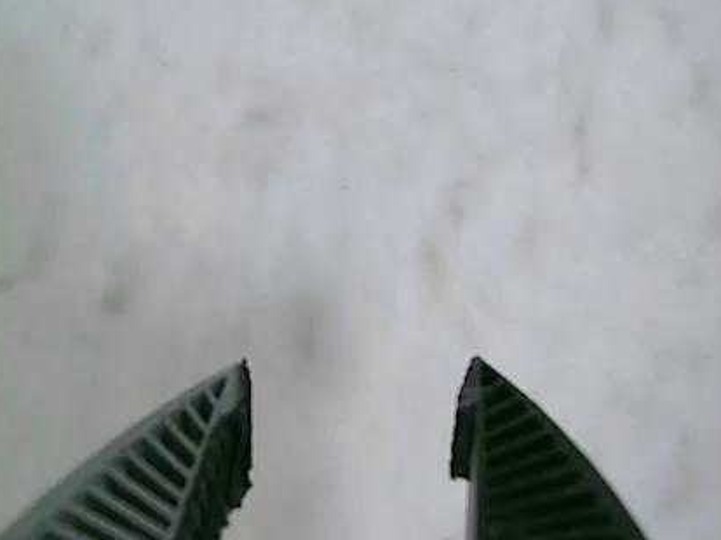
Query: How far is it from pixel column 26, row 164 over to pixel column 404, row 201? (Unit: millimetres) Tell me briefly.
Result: Looks like 77 mm.
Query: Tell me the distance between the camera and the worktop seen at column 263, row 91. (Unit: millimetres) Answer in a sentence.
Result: The worktop seen at column 263, row 91 sits about 154 mm away.
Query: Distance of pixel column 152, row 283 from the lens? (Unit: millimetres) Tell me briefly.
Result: Roughly 152 mm.
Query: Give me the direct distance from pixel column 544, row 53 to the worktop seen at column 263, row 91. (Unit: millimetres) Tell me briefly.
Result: Around 53 mm, point to point.
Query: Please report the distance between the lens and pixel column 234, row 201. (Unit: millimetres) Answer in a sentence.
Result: The camera is 152 mm from pixel column 234, row 201.
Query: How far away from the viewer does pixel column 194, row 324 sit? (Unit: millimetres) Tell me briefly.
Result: Close to 150 mm.
